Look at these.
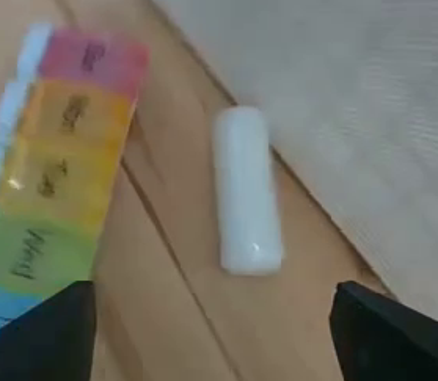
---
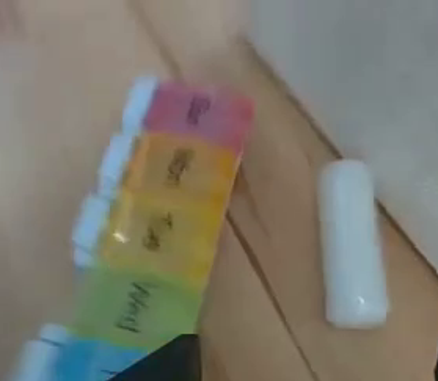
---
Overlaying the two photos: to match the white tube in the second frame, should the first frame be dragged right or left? right
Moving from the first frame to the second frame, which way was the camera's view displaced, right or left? left
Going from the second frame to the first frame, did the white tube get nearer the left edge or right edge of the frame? left edge
